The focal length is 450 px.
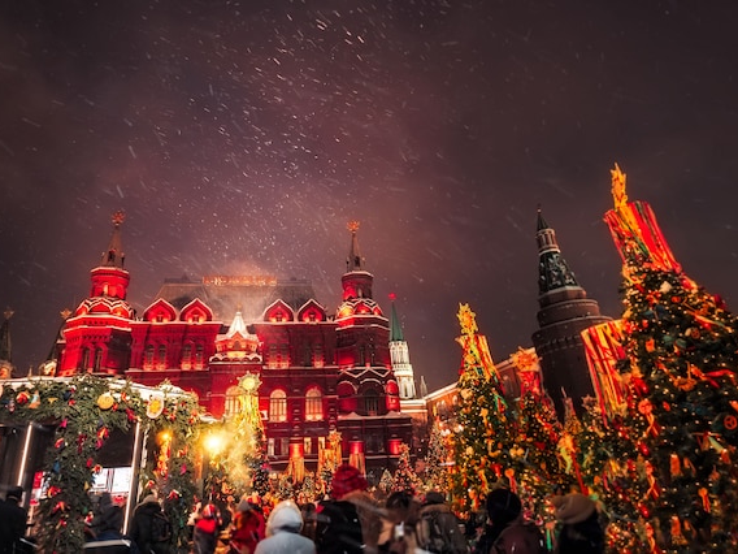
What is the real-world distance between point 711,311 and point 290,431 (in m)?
38.1

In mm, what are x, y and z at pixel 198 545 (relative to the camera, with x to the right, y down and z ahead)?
(-2720, 4271, 7195)

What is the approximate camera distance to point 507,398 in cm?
1262

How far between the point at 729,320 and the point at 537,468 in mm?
6941

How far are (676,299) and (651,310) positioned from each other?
346mm

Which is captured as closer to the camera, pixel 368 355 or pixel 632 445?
pixel 632 445

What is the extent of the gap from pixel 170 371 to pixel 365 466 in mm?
19208

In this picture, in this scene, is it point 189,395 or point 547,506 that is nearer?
point 547,506

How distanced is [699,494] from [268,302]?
1787 inches

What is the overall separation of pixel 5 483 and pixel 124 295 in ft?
119

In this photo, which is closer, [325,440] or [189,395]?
[189,395]

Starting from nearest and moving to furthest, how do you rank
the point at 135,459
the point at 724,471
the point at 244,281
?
the point at 724,471 < the point at 135,459 < the point at 244,281

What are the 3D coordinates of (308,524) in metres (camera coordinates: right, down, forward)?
(-0.88, 3.61, 6.59)

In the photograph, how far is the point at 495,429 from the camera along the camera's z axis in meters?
11.8

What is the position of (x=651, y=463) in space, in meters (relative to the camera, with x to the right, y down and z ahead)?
(4.02, 2.66, 6.45)

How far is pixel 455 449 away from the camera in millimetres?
12670

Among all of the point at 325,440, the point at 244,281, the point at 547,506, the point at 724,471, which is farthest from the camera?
the point at 244,281

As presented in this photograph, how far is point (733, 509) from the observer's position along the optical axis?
5.54 meters

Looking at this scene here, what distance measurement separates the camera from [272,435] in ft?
130

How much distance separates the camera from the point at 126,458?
52.4 feet

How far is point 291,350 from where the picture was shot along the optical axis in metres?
44.1

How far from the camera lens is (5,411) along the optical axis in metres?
9.39

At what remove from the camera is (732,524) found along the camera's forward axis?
5535 millimetres
